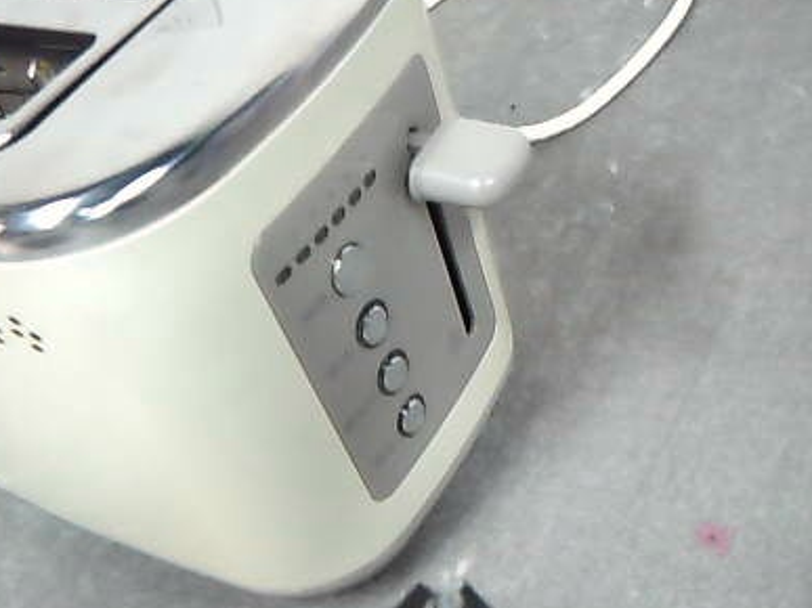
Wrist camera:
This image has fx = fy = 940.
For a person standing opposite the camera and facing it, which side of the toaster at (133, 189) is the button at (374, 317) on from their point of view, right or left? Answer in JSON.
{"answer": "left"}

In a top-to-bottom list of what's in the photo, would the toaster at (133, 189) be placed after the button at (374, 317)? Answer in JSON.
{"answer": "no"}

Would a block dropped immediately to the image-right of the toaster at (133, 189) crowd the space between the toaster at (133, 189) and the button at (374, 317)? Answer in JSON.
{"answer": "yes"}

